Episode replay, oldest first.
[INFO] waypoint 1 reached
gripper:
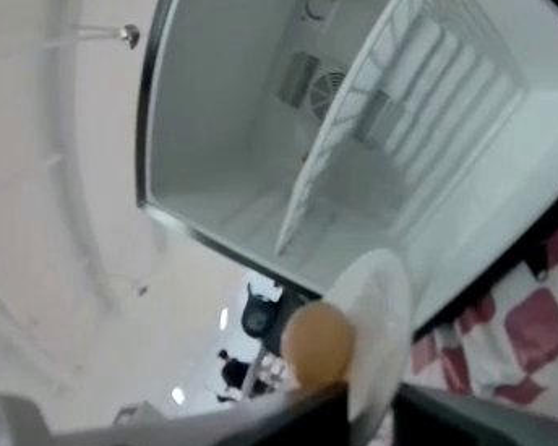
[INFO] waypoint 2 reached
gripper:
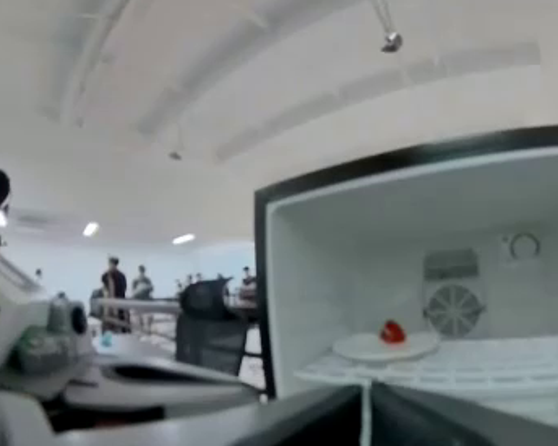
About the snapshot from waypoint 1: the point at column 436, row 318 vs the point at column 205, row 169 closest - The point at column 436, row 318
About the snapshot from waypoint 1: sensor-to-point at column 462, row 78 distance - 27.9 centimeters
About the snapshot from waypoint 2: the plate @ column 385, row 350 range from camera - 25.7 centimeters
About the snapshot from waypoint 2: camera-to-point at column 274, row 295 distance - 27.3 centimeters
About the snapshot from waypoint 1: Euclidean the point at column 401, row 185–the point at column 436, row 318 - 24.4 centimeters
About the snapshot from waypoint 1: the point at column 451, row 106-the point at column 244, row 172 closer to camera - The point at column 451, row 106
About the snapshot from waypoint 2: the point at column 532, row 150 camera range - 12.7 centimeters
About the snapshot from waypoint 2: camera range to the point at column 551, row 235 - 21.2 centimeters
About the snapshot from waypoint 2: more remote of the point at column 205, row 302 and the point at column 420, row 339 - The point at column 205, row 302
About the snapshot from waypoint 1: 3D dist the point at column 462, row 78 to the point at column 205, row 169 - 42.3 centimeters
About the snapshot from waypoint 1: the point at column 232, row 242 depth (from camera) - 33.2 centimeters
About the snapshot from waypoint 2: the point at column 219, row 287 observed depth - 100.3 centimeters
